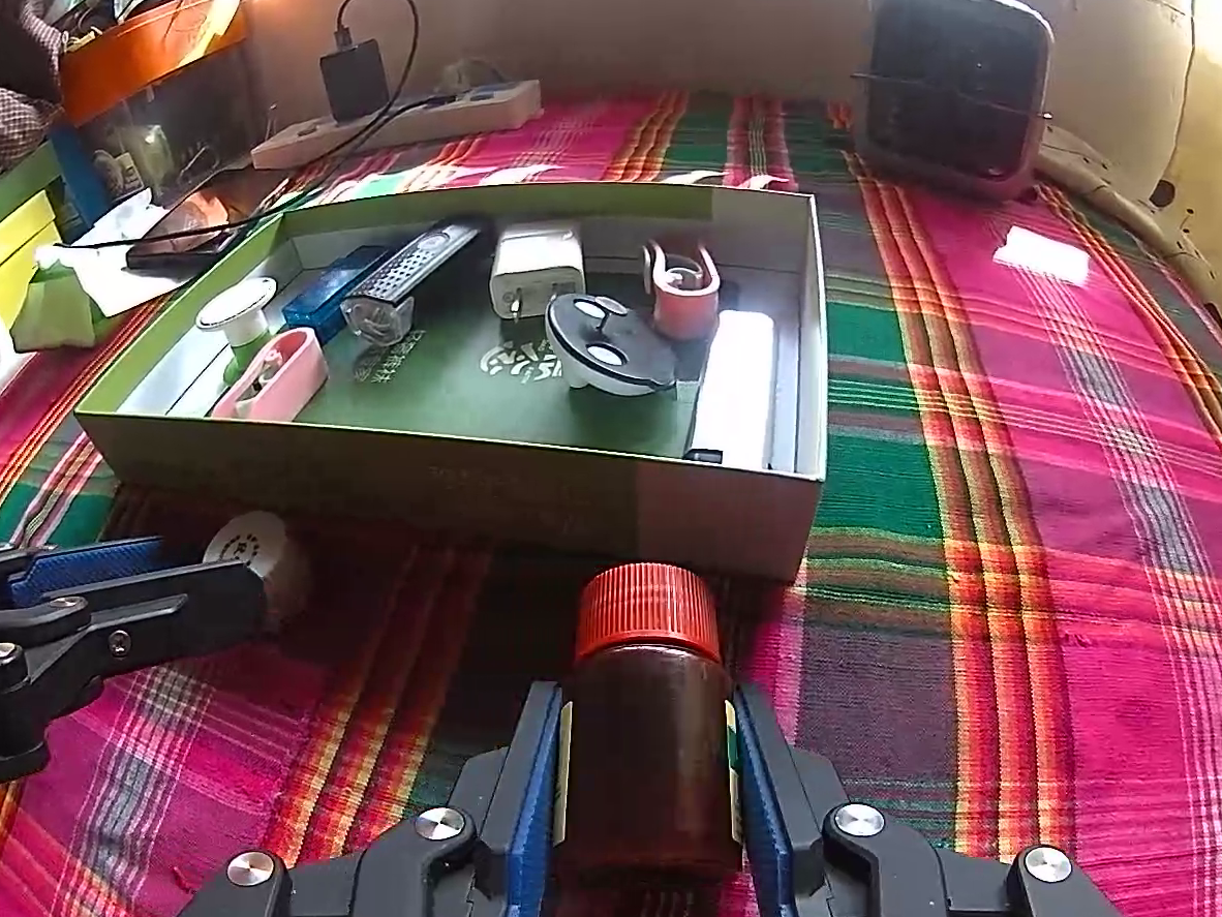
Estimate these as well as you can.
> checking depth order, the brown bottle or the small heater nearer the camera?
The brown bottle.
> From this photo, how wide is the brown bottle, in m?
0.026 m.
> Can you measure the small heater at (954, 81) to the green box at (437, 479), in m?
0.346 m.
